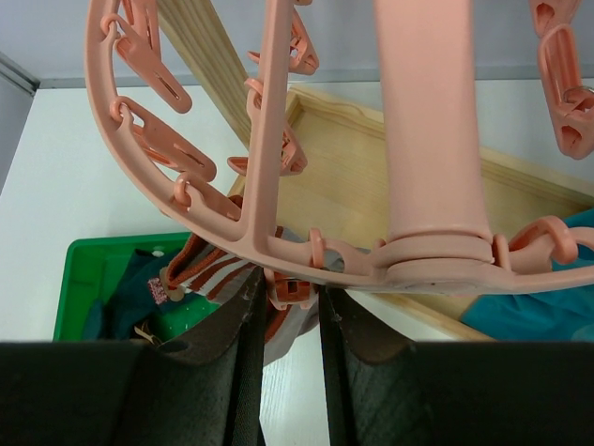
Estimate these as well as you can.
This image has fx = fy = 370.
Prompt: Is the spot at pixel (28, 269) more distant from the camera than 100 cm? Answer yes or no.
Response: No.

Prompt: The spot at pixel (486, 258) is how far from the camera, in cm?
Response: 10.4 cm.

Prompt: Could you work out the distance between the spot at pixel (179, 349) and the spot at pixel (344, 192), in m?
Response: 0.490 m.

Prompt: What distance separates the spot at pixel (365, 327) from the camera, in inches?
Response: 3.4 in.

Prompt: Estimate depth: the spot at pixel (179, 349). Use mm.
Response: 70 mm.

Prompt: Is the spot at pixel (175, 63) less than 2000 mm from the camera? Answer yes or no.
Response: Yes.

